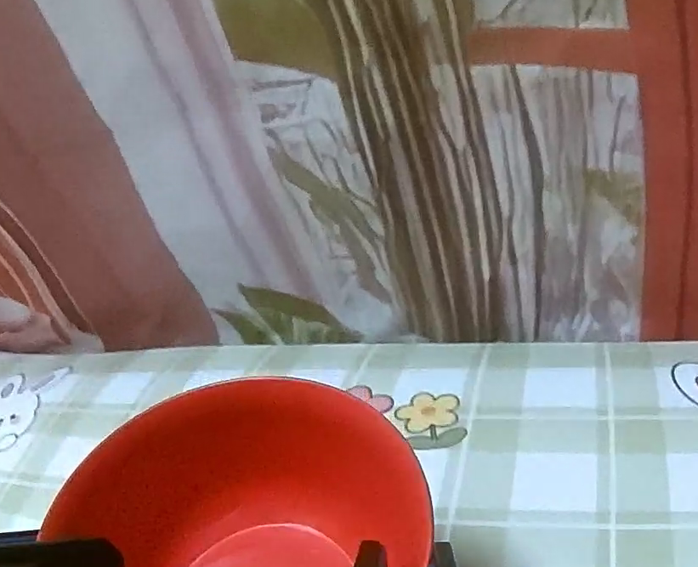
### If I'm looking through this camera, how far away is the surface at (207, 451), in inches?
7 inches

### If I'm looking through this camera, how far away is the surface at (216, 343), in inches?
18 inches

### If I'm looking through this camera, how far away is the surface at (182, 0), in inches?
12 inches

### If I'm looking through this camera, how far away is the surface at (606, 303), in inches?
14 inches

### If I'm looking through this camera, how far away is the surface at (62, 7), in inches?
12 inches

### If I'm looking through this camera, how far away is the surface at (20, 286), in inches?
18 inches

